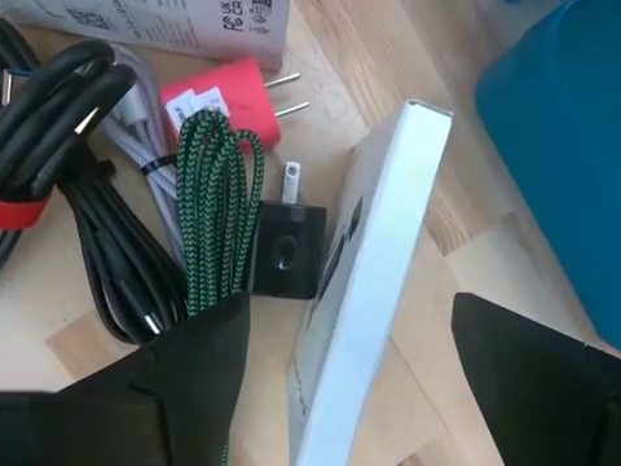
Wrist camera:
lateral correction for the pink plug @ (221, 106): 5 cm left
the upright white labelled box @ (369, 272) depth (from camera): 12 cm
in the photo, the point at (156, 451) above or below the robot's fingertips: below
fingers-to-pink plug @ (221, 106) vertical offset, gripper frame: 5 cm up
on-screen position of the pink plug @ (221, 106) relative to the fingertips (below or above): above
